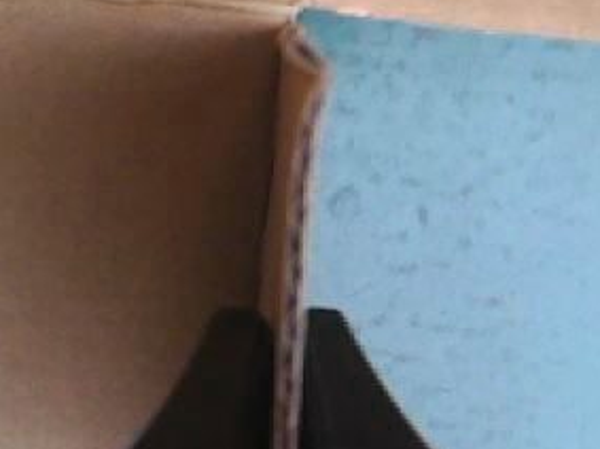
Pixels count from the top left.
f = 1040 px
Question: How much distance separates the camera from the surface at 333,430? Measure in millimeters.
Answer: 93

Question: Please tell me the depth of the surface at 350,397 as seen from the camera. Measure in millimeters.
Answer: 99

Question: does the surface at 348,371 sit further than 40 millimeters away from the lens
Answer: Yes.

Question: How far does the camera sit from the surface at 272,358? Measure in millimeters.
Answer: 108

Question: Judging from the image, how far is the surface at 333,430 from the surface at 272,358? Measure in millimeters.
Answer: 16

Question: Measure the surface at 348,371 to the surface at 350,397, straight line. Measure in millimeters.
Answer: 5

